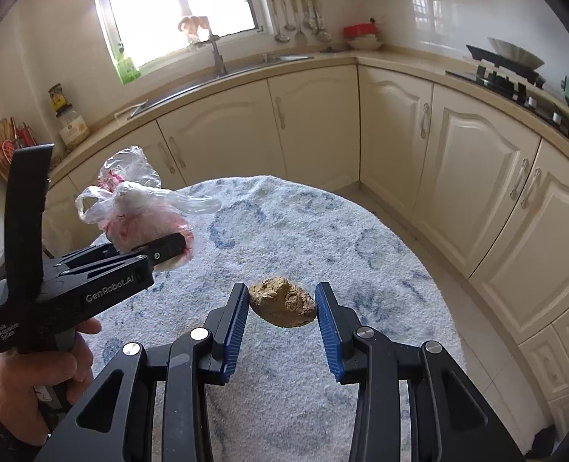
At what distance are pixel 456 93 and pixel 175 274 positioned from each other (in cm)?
81.7

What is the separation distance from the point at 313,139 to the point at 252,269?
33.59 inches

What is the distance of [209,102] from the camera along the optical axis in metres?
0.68

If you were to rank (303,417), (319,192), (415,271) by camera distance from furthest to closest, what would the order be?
(319,192) → (415,271) → (303,417)

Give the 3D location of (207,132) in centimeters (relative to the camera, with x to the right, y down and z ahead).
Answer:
(-27.2, -34.9, 74.3)

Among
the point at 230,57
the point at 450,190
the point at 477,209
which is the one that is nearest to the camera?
the point at 477,209

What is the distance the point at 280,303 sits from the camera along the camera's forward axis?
0.11 meters

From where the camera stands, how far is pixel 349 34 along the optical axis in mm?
1026

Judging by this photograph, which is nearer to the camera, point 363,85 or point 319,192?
point 319,192

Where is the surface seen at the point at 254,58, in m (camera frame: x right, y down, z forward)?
(-0.165, -0.970, 1.043)

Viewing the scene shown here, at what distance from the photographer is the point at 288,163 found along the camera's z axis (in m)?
0.98

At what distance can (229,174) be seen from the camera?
0.89 meters

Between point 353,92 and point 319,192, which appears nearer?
point 319,192

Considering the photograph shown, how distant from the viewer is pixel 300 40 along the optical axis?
1.05 metres

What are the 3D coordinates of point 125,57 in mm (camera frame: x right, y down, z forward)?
(-824, -906, 745)

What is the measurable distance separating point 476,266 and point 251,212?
2.899 ft

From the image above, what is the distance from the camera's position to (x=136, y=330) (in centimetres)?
19.3

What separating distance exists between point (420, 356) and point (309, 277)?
0.483ft

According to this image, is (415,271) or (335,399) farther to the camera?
(415,271)

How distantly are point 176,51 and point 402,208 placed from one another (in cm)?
146.4

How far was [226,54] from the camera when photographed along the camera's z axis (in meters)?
0.99

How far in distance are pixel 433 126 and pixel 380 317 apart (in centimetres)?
75.7

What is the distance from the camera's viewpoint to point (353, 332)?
0.260ft
